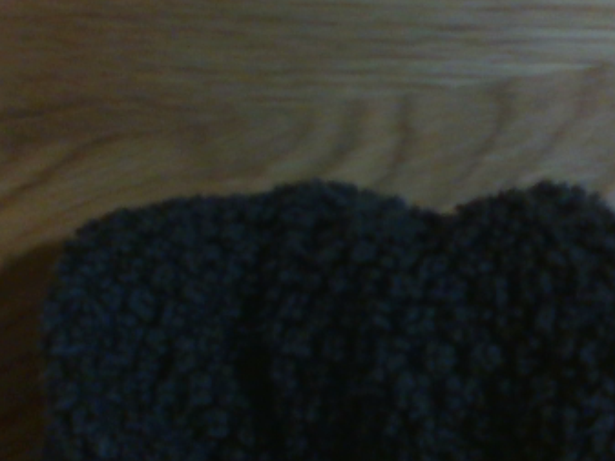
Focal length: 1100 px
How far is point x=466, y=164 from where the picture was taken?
7.8 inches

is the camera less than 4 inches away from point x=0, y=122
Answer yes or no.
no

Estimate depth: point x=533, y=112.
8.0 inches

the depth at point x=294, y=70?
7.8 inches

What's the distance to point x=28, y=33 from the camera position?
7.6 inches

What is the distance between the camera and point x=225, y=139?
7.7 inches

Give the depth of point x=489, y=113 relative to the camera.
7.9 inches

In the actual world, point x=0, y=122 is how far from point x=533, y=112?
3.7 inches

